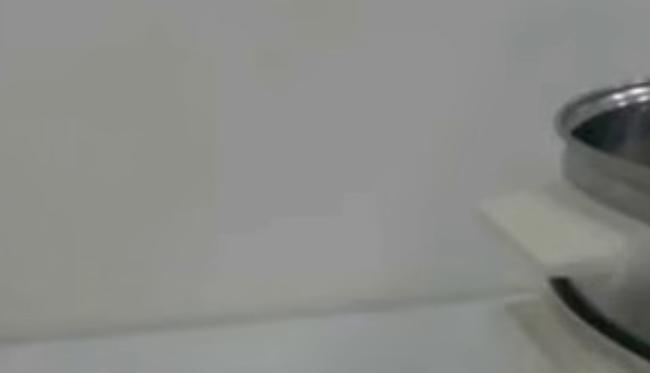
1. Let me check the distance from the surface at 7,224 to the surface at 313,336. Roughly is fine.
About 0.28m
2. Measure how far the surface at 552,3 and the surface at 534,90 are from each other. Roughly is fine.
About 0.07m
3. How far is the surface at 483,152 away from the surface at 597,318? Roughly is fine.
About 0.33m
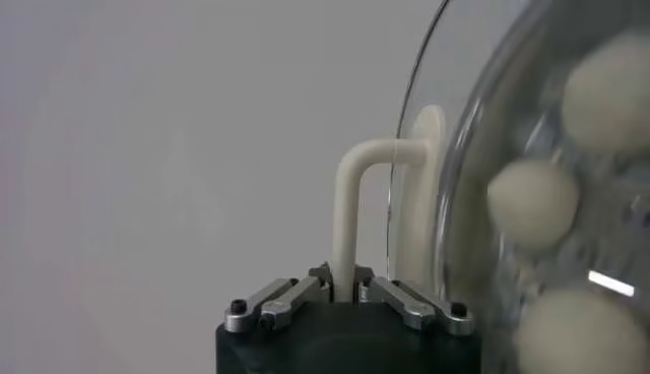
4. Let me check the distance from the surface at 321,165 to the surface at 1,213. Roughly is fine.
About 0.47m
5. Measure how far the surface at 101,172 and the surface at 298,210 are from each other. Roughly is fine.
About 0.29m
6. How far is the surface at 56,115 away from the surface at 387,196? Roughly is fine.
About 0.49m
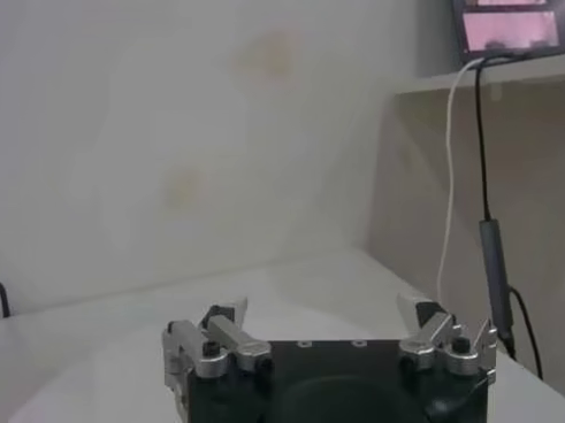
7. Let me check the distance from the surface at 28,159 to the surface at 249,189. Roughly is fine.
About 0.29m
8. Measure how far the surface at 114,129 and the surface at 93,224 are from each other. Roughly is fine.
About 0.14m
9. How far is the surface at 123,374 away from the surface at 184,270? Roughly is fine.
About 0.23m
